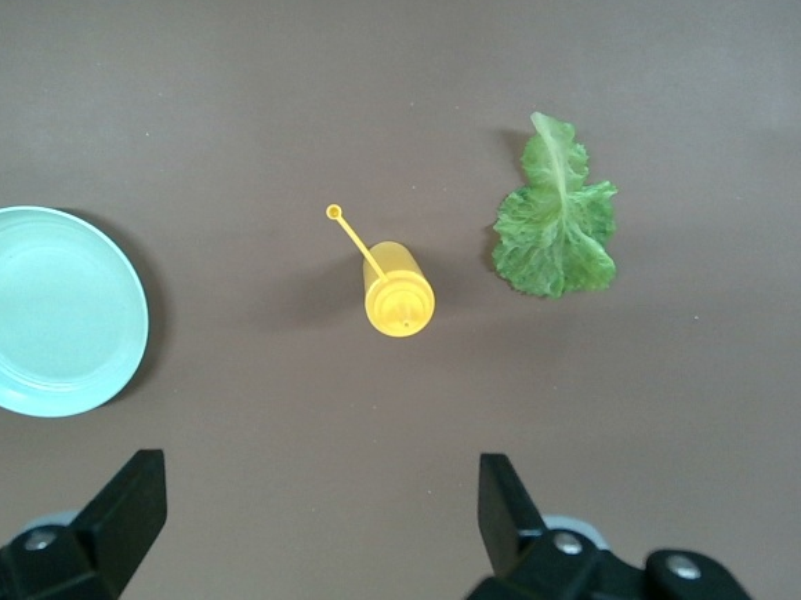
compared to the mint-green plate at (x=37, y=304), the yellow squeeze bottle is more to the right in this shot.
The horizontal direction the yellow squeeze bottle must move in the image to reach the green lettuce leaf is right.
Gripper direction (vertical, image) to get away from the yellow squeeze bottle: down.
